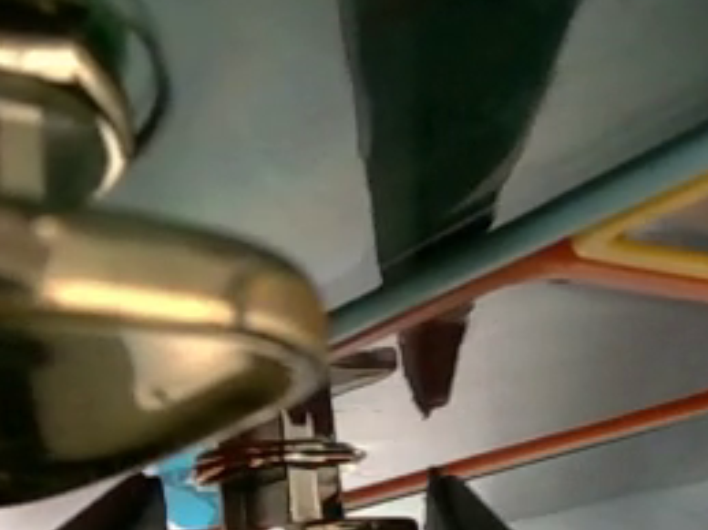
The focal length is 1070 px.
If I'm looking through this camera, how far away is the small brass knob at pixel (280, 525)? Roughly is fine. 14 cm
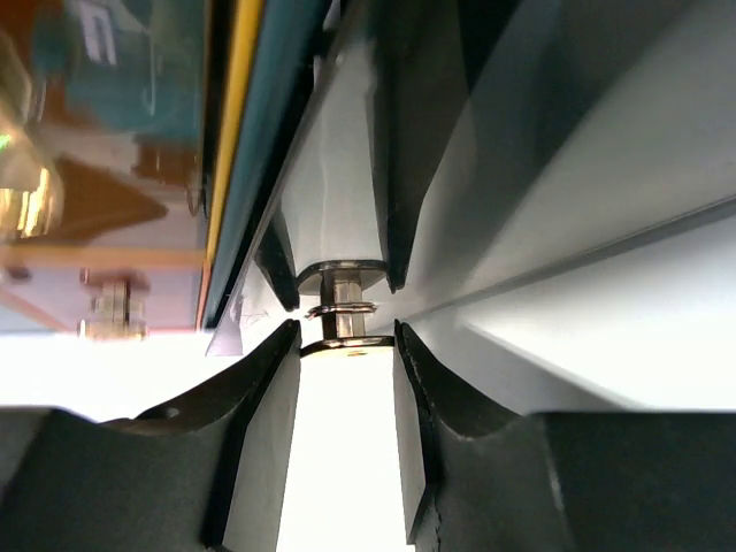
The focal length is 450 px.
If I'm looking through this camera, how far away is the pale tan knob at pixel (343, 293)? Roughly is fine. 14 cm
